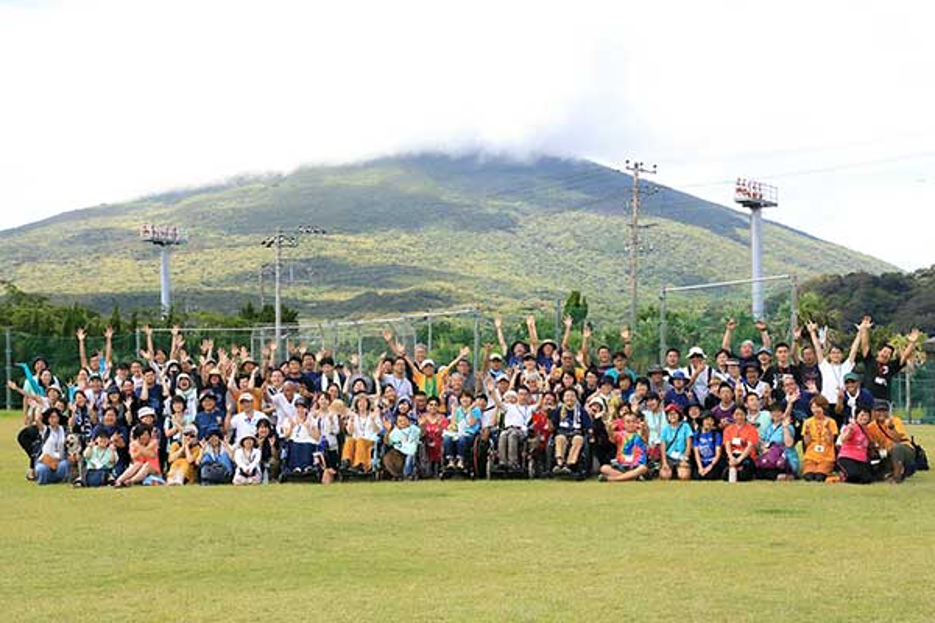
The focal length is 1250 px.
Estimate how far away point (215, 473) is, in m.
15.21
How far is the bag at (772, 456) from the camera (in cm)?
1413.3
